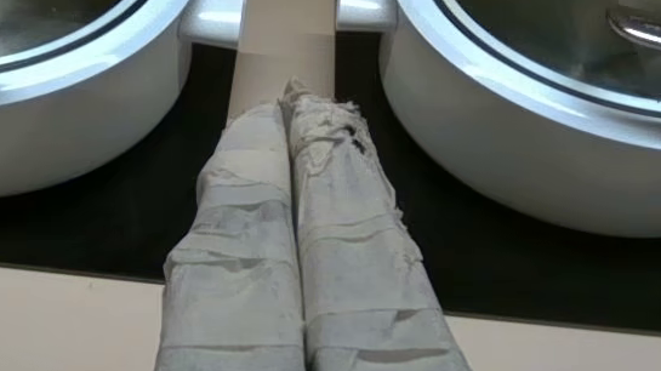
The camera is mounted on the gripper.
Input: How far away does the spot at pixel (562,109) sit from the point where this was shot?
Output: approximately 50 centimeters
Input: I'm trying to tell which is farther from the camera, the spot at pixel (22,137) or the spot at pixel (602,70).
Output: the spot at pixel (602,70)
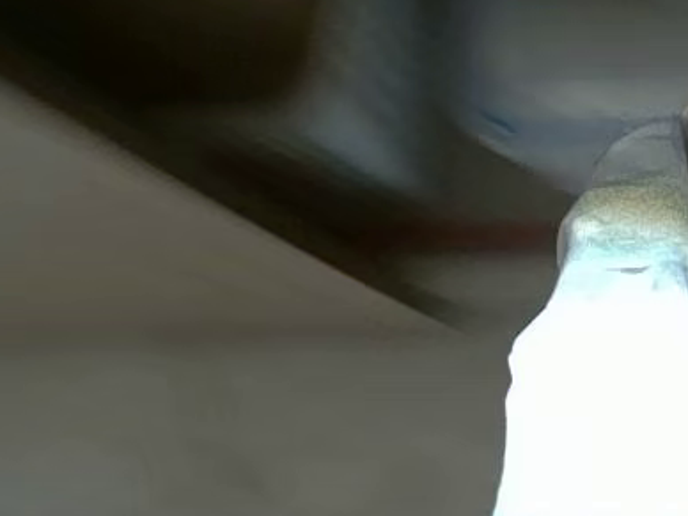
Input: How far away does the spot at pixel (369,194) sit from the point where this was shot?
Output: approximately 64 centimeters
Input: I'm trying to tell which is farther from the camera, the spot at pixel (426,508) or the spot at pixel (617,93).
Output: the spot at pixel (426,508)
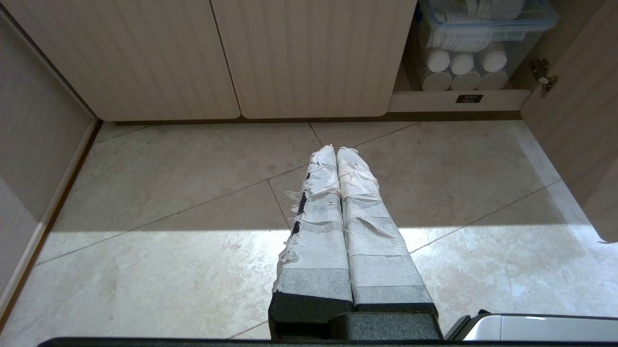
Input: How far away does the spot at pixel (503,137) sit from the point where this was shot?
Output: approximately 92 centimeters
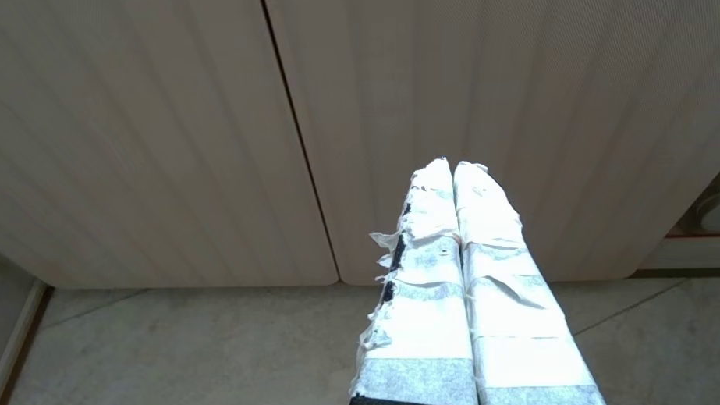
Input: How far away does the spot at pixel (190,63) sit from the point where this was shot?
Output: approximately 39 centimeters
